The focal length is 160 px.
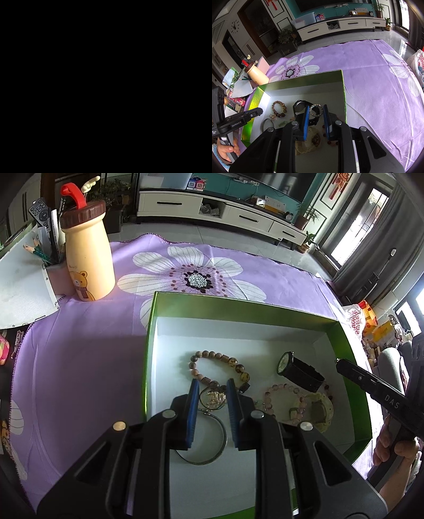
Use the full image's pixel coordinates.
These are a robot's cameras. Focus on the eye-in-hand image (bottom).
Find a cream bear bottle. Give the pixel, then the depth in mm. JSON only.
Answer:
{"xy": [88, 253], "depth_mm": 133}

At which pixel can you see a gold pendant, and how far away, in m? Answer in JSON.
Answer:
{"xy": [213, 398], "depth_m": 0.167}

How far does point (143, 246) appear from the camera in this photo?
276mm

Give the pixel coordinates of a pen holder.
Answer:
(53, 269)

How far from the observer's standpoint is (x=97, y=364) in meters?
0.153

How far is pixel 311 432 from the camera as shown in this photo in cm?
6.0

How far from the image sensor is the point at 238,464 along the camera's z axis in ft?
0.454

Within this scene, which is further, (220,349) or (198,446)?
(220,349)

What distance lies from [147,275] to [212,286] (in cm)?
11.2

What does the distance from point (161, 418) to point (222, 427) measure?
0.107 meters

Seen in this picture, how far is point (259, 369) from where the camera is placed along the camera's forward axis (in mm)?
206

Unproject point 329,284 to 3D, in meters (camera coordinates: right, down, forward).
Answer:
(1.553, -0.751, 1.647)

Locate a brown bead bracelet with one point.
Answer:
(212, 357)

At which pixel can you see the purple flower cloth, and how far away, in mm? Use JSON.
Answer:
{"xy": [80, 359], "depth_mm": 147}

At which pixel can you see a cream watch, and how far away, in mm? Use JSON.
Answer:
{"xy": [319, 410], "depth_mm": 169}

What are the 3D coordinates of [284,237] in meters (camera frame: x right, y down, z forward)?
(0.907, -1.298, 1.591)

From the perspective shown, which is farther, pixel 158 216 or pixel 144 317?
pixel 158 216

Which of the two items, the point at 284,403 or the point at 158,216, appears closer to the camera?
the point at 284,403

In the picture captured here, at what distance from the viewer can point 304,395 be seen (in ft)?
0.581

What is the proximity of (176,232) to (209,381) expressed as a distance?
1498mm

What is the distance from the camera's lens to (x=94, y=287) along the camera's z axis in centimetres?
17.6

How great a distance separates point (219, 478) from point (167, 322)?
178 millimetres

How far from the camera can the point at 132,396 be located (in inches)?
5.86
